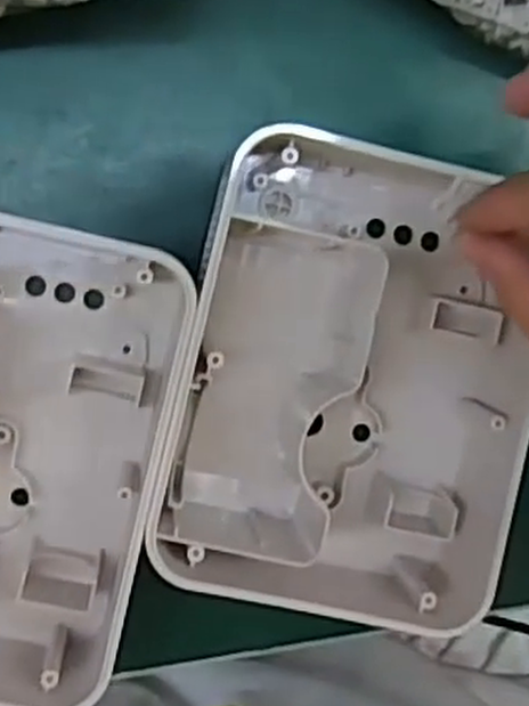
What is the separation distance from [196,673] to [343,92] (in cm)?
19.1

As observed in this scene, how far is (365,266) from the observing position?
28.2 cm

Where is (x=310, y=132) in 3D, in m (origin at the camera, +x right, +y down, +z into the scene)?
(0.012, -0.060, 0.236)

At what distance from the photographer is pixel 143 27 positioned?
0.872 ft

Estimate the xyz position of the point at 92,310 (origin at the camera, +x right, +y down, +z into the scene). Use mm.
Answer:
(-53, -14, 272)

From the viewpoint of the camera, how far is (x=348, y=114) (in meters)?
0.272

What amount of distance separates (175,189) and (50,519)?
108mm

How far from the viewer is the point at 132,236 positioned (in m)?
0.279

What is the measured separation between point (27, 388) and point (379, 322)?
0.111 metres

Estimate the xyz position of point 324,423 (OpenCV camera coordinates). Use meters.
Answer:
(0.019, 0.021, 0.286)

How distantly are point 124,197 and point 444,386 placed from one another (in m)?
0.117

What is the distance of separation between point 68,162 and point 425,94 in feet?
0.370

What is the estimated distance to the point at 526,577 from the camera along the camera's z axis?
1.082ft

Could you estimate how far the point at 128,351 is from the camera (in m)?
0.272

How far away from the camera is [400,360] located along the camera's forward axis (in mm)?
287

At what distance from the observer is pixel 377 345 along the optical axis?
0.285 metres

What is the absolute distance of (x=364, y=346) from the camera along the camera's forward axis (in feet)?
0.935
